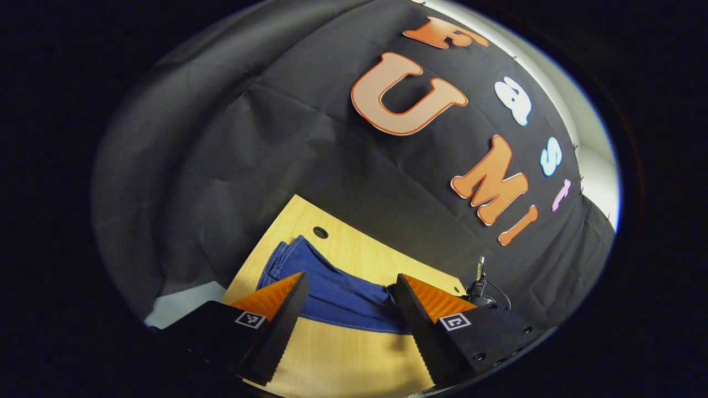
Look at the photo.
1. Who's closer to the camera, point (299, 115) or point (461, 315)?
point (461, 315)
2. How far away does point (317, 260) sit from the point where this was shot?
approx. 18.1 in
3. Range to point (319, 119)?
approx. 21.3 in
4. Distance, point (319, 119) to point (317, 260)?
approx. 20.0 in
